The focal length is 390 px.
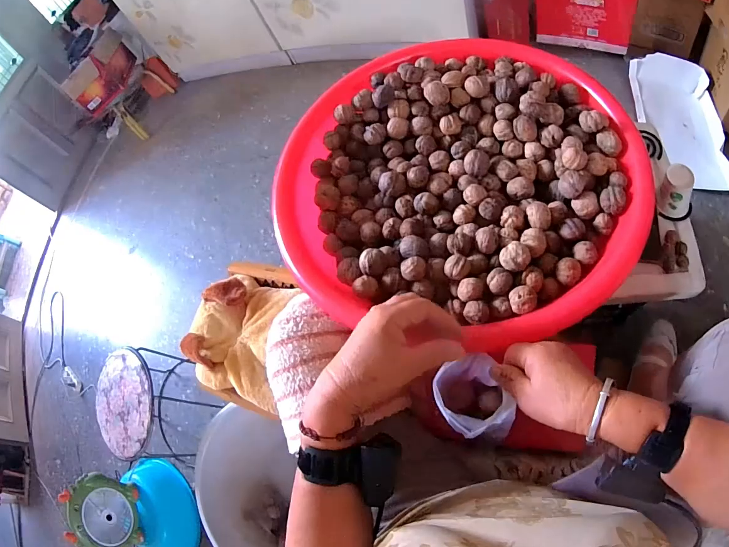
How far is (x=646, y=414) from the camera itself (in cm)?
24.1

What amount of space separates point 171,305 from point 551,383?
1.259 meters

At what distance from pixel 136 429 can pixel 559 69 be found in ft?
3.805

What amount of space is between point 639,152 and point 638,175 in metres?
0.040

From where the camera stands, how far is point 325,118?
59.6 cm

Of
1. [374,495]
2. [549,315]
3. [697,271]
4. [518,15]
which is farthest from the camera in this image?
[518,15]

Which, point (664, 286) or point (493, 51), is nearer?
point (664, 286)

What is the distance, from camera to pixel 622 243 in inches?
14.99

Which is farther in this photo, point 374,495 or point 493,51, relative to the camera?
point 493,51

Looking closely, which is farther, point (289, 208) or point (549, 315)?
point (289, 208)

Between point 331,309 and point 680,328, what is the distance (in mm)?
857

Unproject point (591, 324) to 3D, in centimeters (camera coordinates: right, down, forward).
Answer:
(51.9, 11.5, 77.7)

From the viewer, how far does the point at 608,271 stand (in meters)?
0.373

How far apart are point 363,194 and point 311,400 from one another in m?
0.347

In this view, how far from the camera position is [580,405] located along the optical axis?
10.72 inches

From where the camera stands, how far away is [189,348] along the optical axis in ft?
2.050

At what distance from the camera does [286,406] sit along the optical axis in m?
0.443

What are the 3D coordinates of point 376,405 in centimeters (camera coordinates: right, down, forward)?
(1.1, 15.5, 43.9)

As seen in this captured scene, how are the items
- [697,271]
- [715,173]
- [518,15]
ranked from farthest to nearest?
[518,15]
[715,173]
[697,271]

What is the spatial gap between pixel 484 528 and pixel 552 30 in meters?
1.373

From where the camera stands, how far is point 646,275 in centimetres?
50.9

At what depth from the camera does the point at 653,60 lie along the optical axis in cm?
87.9

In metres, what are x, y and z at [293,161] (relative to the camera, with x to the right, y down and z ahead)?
(-0.112, -0.171, 0.573)
